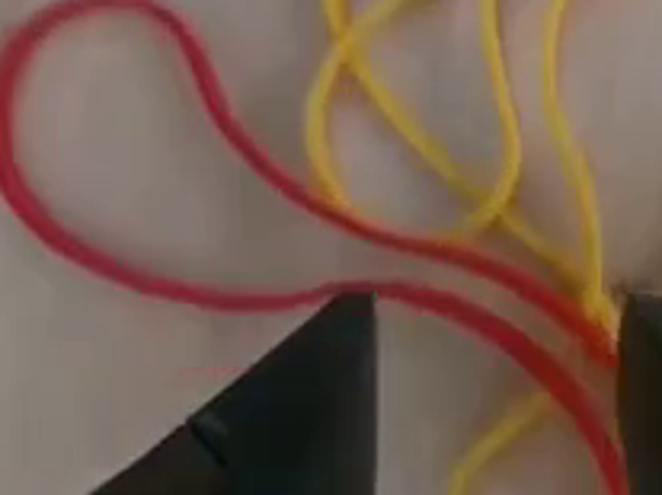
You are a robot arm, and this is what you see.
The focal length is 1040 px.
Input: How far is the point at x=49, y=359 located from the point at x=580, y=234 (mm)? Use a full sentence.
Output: The Euclidean distance from the point at x=49, y=359 to the point at x=580, y=234 measures 69 millimeters.
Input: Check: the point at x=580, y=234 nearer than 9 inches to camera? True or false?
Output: true
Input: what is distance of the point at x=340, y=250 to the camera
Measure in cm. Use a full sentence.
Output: The z-distance from the camera to the point at x=340, y=250 is 12.8 centimeters.
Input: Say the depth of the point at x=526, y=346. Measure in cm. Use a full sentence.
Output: The distance from the camera to the point at x=526, y=346 is 12.2 centimeters.
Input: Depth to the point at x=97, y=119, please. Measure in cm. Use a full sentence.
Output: In this image, the depth of the point at x=97, y=119 is roughly 13.7 centimeters.
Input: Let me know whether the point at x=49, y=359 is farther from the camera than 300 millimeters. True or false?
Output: false
